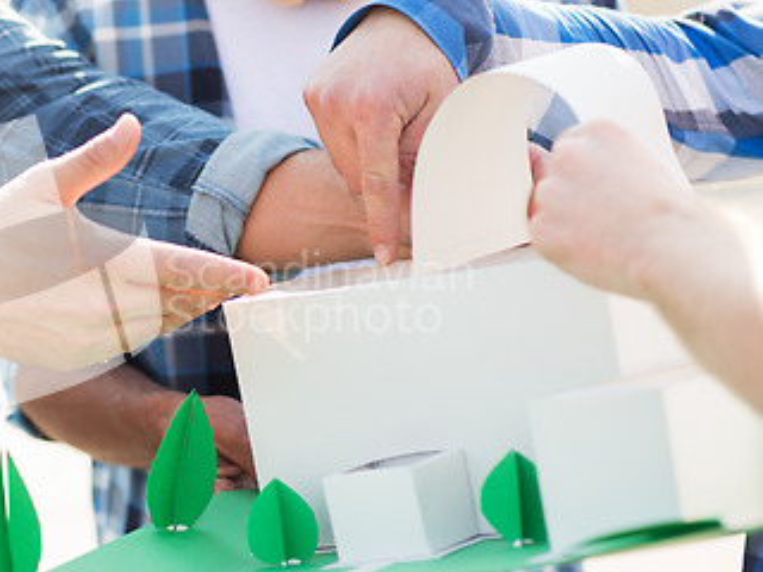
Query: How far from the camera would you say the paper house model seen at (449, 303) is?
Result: about 1.25 meters
